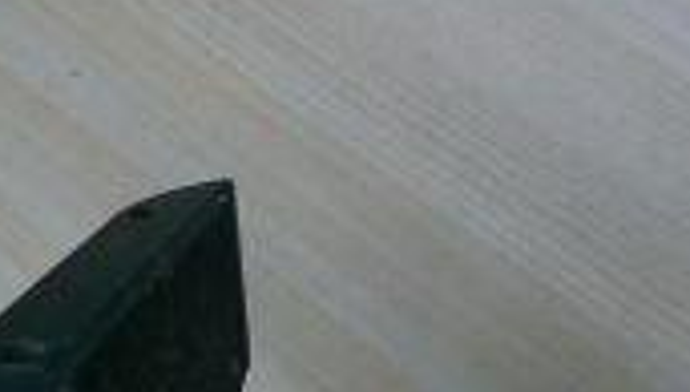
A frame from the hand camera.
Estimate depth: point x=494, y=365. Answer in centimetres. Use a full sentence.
The z-distance from the camera to point x=494, y=365 is 16.3 cm.
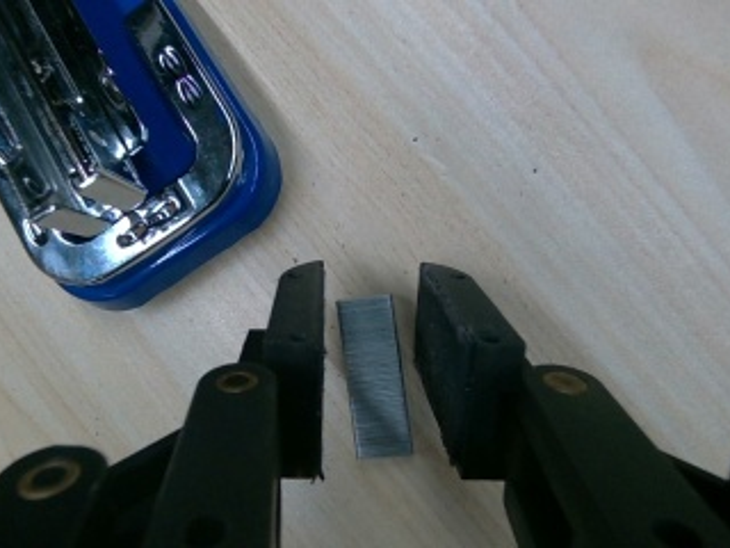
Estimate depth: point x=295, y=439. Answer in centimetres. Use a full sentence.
The z-distance from the camera to point x=295, y=439 is 7.4 cm.
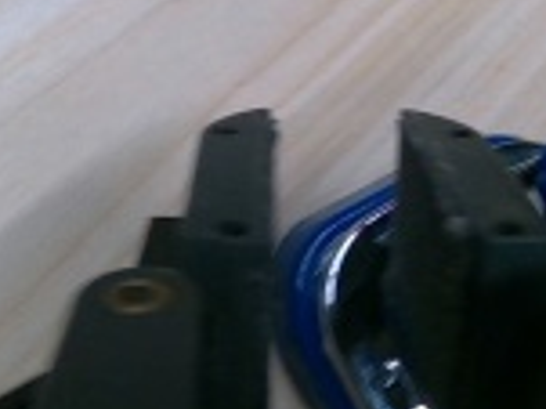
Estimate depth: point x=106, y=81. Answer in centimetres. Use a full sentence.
The z-distance from the camera to point x=106, y=81 is 12.6 cm.
